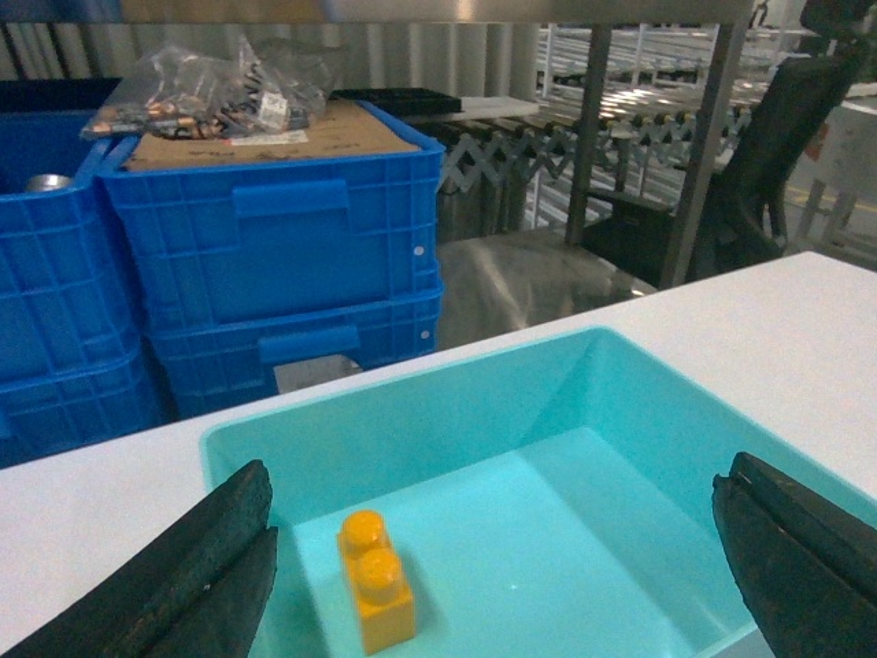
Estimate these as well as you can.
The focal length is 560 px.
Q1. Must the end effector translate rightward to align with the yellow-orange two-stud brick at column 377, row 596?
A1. No

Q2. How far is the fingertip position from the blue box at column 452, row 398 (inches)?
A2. 12.5 inches

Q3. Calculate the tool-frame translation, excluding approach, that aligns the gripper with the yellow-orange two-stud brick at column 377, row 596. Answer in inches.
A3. 1.9 inches left, then 8.0 inches down

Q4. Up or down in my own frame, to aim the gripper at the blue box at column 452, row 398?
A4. Down

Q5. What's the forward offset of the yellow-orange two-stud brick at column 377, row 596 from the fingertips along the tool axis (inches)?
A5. 4.4 inches

